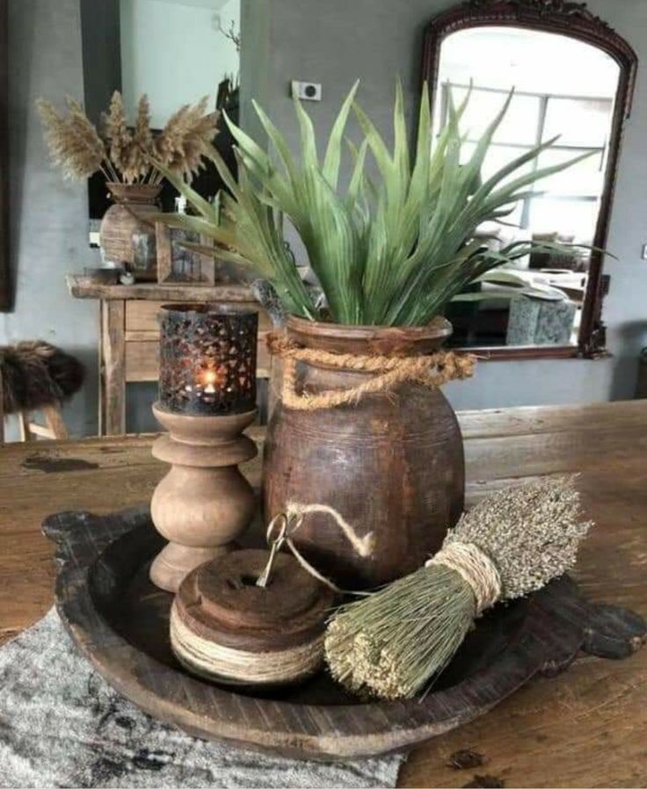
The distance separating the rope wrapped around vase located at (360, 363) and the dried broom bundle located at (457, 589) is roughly 22.8 cm.
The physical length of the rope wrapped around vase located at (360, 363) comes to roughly 18.2 cm.
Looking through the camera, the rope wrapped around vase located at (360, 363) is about 104.0 cm away.
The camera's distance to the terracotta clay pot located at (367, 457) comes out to 104.8 cm.
